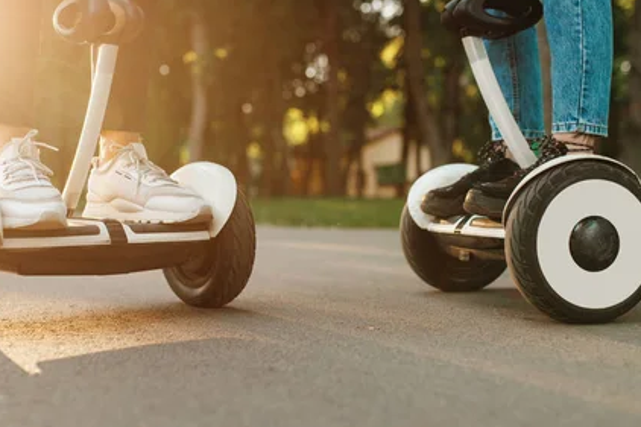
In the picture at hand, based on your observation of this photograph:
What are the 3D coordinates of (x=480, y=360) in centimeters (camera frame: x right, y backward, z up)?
(37, -214, -34)

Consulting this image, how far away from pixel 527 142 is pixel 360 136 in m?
27.0

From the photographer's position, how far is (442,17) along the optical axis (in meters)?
2.98

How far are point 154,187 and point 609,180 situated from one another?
4.39 feet

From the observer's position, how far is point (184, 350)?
7.43 ft

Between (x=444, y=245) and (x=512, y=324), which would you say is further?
(x=444, y=245)

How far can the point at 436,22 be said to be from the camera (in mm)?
21473

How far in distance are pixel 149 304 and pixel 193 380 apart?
134 cm

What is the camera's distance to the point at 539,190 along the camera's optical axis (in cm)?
256

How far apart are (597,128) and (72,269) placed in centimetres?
163

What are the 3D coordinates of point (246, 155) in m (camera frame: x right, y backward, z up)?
(-2.26, -28.27, 1.77)

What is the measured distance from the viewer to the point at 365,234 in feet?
27.9

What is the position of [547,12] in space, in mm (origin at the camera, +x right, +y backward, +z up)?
(709, -2910, 627)

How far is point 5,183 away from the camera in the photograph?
2.56m

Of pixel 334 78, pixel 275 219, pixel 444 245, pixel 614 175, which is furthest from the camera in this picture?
pixel 334 78

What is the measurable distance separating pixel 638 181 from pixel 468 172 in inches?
29.4

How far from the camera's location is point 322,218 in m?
11.1

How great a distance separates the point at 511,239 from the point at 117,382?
1202mm

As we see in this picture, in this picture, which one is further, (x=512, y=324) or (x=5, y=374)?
(x=512, y=324)

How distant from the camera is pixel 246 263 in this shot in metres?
2.91

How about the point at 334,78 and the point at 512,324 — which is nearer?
the point at 512,324

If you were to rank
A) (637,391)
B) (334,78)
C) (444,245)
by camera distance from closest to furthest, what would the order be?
1. (637,391)
2. (444,245)
3. (334,78)

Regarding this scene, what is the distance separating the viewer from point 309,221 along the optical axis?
1089 cm
